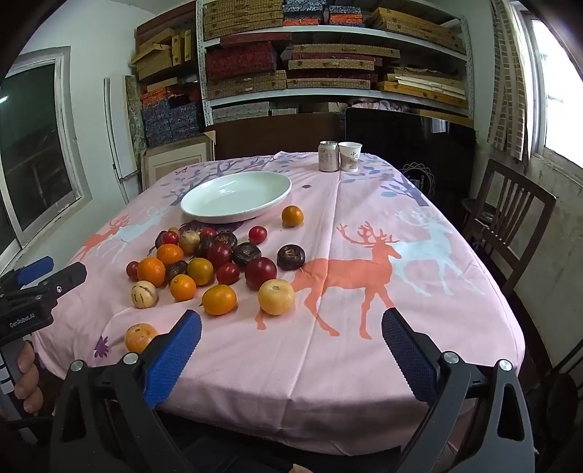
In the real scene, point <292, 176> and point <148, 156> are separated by 54.7 inches, point to point.
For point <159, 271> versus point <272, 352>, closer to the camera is point <272, 352>.
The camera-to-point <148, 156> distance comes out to 52.8 inches.
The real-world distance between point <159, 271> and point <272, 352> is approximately 7.9 inches.
